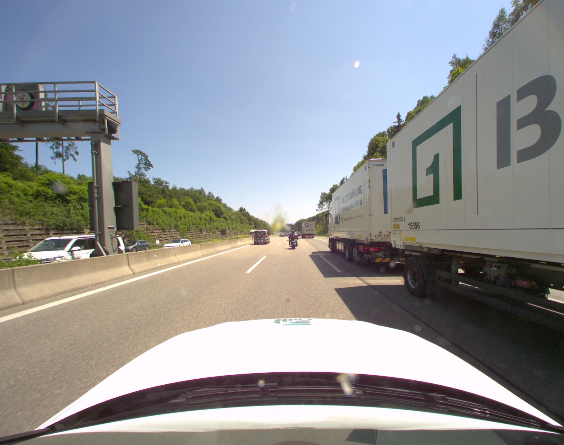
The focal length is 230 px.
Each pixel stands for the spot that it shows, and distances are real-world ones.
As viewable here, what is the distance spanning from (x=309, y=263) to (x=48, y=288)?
347 inches

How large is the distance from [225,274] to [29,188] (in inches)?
1365

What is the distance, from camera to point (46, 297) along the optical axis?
5749 mm

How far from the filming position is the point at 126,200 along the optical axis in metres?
9.68

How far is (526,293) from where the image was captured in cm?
266

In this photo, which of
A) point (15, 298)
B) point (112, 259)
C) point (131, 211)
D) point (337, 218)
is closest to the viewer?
point (15, 298)

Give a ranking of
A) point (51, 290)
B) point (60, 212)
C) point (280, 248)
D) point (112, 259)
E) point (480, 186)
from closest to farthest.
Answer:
point (480, 186), point (51, 290), point (112, 259), point (280, 248), point (60, 212)

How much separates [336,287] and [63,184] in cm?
4034

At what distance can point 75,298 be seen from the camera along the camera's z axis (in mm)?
5715

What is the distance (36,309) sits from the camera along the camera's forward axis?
16.2ft

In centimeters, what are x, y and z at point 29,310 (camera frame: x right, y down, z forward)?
(-511, 178, 487)

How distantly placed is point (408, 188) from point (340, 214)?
25.2ft

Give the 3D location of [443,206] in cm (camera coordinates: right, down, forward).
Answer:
(293, -29, 413)

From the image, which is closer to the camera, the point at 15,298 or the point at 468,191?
the point at 468,191

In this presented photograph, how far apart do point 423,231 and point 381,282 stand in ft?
8.05

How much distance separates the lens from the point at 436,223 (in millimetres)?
4342

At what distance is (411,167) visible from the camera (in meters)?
5.24

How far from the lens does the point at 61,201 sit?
3192cm

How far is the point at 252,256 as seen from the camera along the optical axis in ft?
49.0

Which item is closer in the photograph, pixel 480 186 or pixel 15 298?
pixel 480 186

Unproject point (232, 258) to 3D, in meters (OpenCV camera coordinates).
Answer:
(-2.99, 2.16, 14.13)

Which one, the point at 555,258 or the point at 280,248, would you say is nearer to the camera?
the point at 555,258

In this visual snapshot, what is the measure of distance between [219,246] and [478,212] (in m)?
18.7
